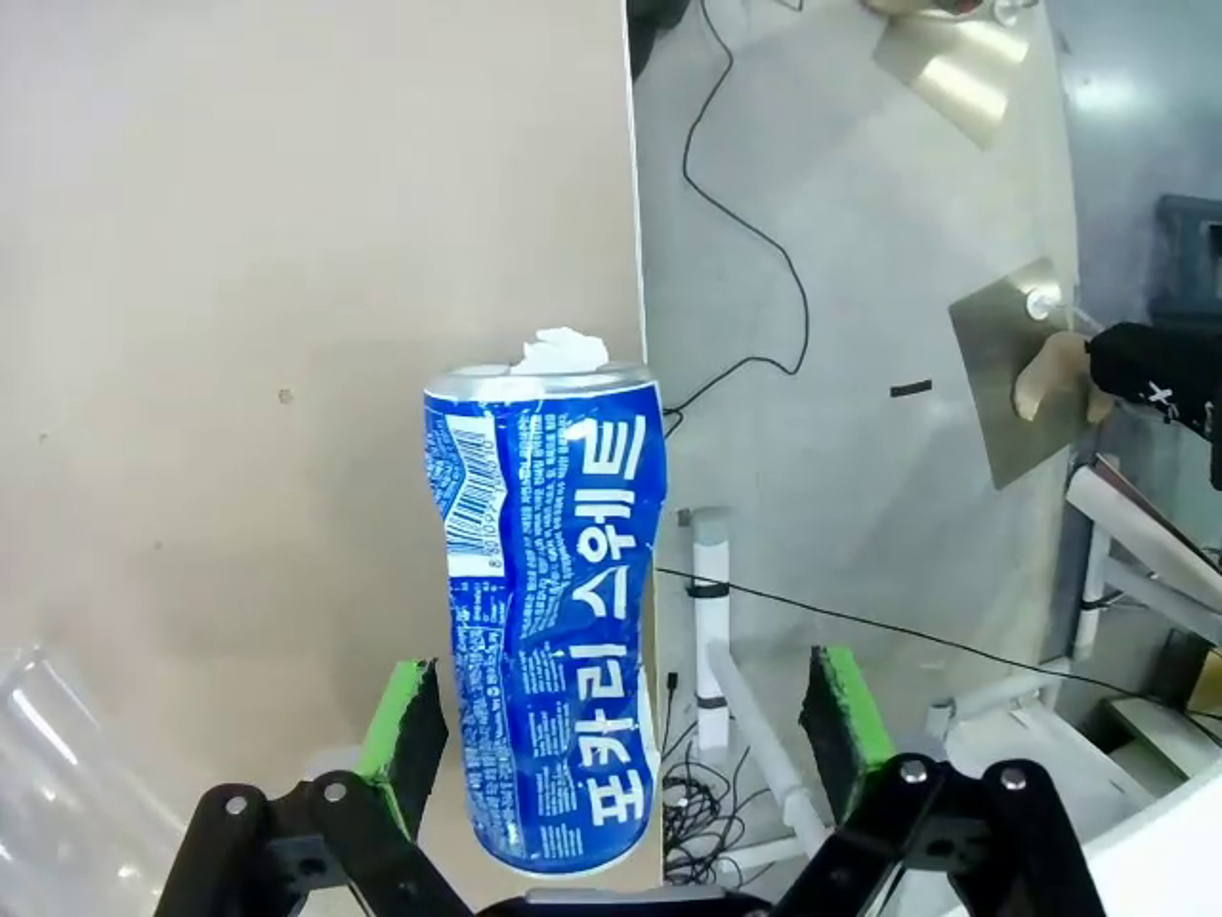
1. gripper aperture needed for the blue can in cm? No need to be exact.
4
